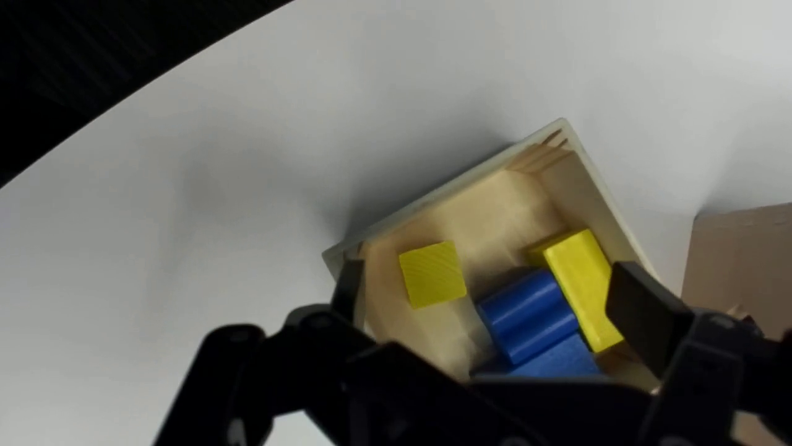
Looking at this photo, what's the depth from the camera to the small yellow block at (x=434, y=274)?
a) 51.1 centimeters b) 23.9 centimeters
b
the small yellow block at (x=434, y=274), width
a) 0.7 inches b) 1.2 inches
b
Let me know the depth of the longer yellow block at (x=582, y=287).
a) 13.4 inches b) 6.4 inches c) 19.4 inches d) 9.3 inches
d
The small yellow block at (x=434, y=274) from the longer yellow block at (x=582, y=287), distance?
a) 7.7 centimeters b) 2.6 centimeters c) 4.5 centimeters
a
